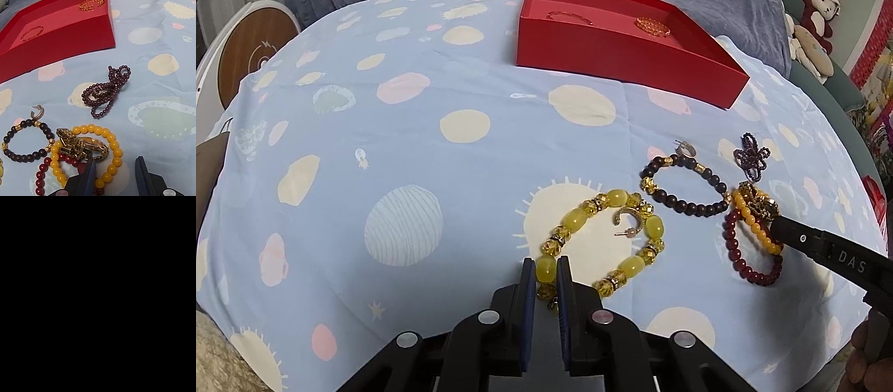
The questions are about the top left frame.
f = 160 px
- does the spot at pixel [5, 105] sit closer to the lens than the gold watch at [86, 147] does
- No.
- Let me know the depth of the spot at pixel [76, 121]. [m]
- ~0.159 meters.
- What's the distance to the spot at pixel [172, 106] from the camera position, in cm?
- ~13.8 centimeters.
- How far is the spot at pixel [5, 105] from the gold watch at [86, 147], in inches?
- ~6.2 inches.
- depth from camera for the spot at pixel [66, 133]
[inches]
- ~5.4 inches.
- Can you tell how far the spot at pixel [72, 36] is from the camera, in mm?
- ~198 millimeters.
